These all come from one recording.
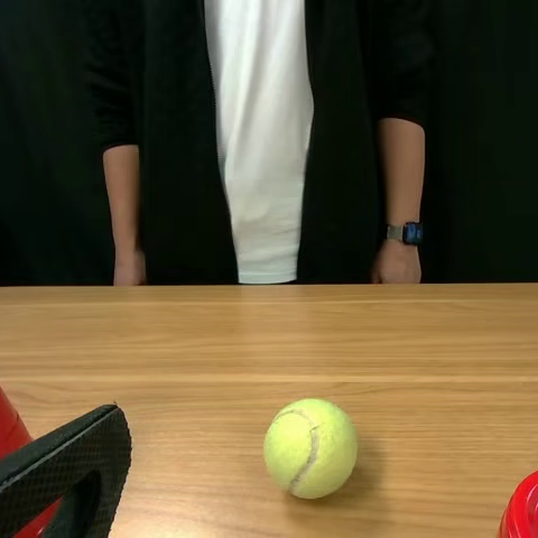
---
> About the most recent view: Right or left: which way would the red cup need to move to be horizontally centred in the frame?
right
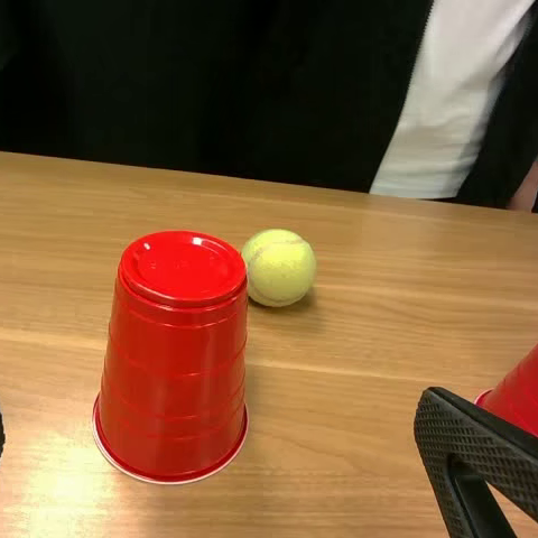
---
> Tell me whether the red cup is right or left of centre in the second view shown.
left
